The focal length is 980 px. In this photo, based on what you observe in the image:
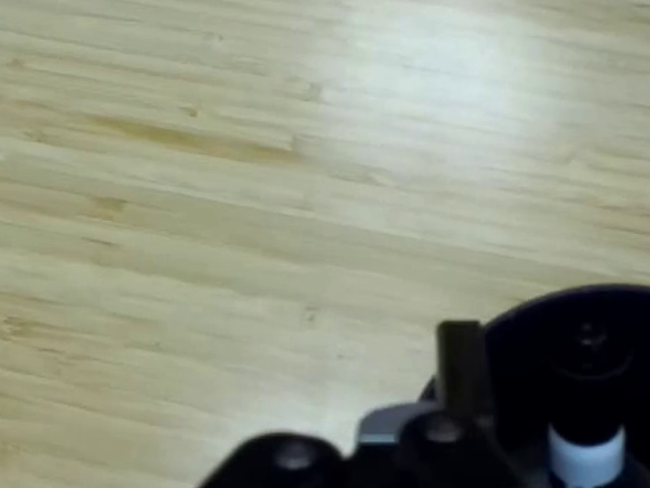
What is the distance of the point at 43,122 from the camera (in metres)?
0.36

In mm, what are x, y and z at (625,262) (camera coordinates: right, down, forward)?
(100, 6, 314)

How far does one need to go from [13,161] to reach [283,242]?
102 mm

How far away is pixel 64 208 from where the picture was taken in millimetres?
351

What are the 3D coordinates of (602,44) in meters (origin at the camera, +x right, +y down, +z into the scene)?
(0.099, -0.072, 0.341)

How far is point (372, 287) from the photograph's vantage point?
12.79 inches

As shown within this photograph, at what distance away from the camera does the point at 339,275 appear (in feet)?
1.07

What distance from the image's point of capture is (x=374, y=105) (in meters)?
0.35

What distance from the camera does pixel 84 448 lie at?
32.2cm

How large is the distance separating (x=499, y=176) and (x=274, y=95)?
8.6cm

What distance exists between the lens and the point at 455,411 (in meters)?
0.13

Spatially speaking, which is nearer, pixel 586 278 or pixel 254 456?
pixel 254 456

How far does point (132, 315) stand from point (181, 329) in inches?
0.69

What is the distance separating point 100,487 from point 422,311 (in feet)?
0.38

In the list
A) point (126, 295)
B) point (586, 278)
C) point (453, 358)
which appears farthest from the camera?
point (126, 295)

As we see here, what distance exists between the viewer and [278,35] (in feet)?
1.19

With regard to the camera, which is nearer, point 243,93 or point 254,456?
point 254,456
